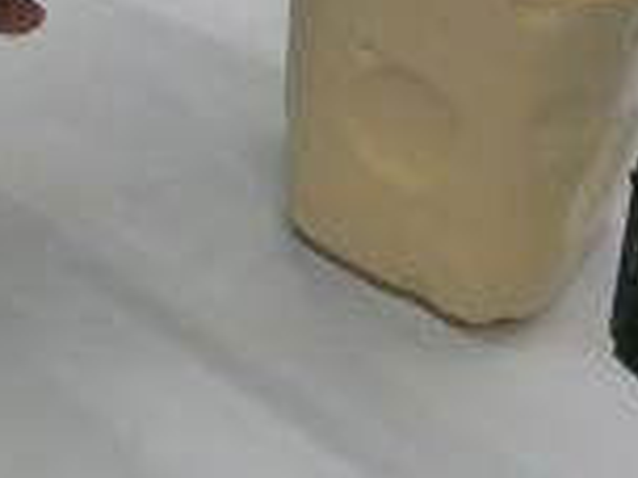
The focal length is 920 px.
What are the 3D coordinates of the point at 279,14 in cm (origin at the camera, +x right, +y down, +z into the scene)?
(-1.7, -9.2, 36.9)

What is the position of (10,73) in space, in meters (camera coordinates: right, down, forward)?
(-0.116, -0.062, 0.329)

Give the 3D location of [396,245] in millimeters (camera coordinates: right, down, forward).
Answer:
(20, 1, 248)

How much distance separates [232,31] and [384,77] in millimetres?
158

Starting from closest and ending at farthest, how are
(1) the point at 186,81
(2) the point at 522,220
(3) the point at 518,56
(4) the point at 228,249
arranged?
(3) the point at 518,56 → (2) the point at 522,220 → (4) the point at 228,249 → (1) the point at 186,81

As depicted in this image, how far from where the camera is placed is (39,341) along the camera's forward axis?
245mm

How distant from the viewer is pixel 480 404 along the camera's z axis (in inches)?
9.56

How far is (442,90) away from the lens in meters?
0.206

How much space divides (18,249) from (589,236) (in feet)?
0.535

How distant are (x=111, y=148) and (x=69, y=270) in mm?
56

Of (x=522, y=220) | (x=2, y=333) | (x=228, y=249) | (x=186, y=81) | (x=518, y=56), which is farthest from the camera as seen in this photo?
(x=186, y=81)

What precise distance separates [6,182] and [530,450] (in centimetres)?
17.5

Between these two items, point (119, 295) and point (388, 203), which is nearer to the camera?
point (388, 203)

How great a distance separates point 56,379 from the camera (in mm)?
237

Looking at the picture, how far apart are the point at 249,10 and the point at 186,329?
16.7 cm

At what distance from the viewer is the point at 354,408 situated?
23.9 centimetres

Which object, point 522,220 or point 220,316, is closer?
point 522,220

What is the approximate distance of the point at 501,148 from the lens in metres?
0.208

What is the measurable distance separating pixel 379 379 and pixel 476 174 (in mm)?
63

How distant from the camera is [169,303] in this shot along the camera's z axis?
0.258 meters

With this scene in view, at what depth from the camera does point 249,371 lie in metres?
0.244

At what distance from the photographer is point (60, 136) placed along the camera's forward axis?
306mm

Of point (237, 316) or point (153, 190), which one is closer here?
point (237, 316)
